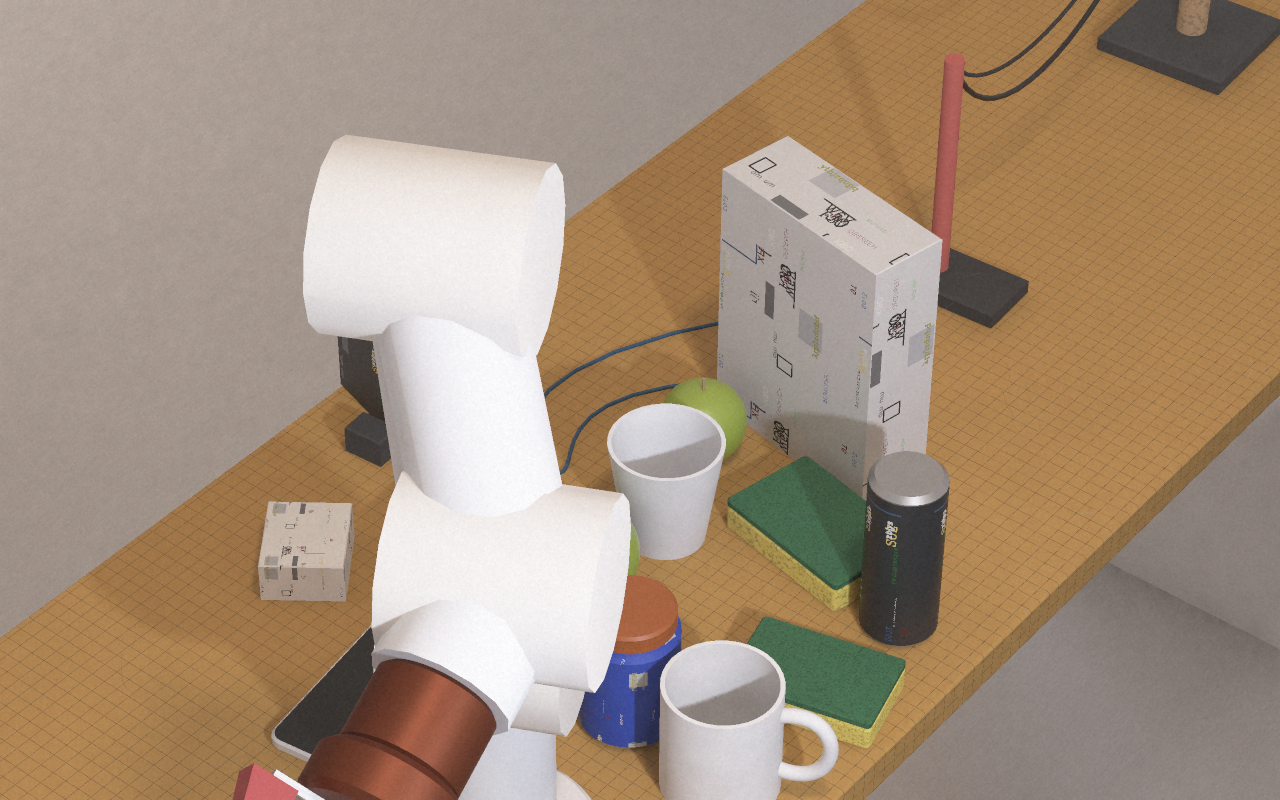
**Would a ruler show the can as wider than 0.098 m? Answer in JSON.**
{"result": false}

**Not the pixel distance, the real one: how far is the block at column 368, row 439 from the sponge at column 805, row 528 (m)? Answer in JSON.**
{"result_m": 0.32}

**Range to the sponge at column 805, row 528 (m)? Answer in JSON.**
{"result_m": 2.35}

